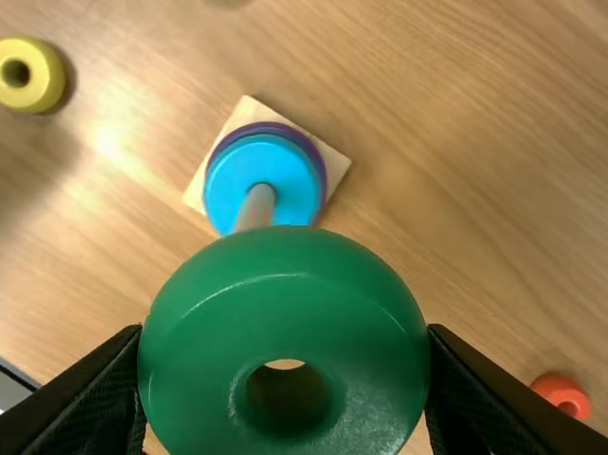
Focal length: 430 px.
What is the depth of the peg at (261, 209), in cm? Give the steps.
Physical span ~ 1.3 cm
Endpoints: (244, 207), (273, 211)
Span in the image = sqrt((273 - 244)**2 + (211 - 207)**2) = 29 px
Distance from the camera = focal length * physical span / span in the image = 430 * 1.3 / 29 = 19.3 cm
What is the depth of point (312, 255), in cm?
7.7
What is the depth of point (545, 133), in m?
0.301
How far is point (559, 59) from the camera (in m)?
0.293
